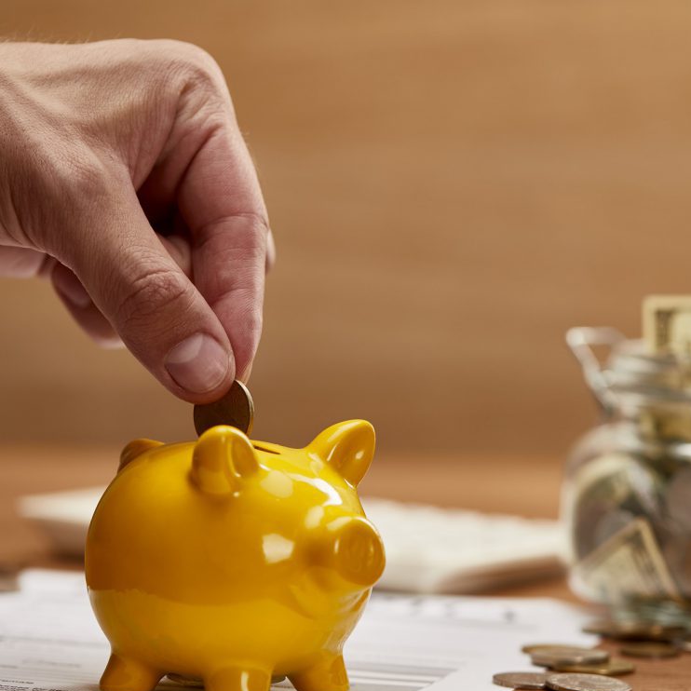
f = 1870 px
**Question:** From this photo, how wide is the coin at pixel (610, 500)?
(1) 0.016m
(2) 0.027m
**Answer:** (2)

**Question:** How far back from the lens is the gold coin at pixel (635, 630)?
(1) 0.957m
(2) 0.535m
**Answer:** (2)

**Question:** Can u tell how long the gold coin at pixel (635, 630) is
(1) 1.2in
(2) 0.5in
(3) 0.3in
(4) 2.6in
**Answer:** (1)

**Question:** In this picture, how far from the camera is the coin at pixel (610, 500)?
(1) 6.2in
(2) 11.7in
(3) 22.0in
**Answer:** (3)

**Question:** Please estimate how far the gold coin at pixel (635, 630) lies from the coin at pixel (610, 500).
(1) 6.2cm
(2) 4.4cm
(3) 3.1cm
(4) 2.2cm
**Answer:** (2)

